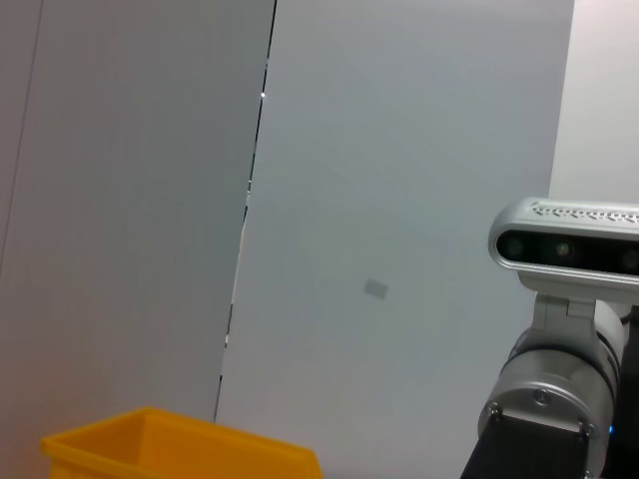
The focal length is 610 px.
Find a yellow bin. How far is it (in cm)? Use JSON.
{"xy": [150, 443], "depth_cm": 59.2}
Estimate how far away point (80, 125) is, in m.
0.541
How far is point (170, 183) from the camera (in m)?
0.674
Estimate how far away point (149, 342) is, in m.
0.675
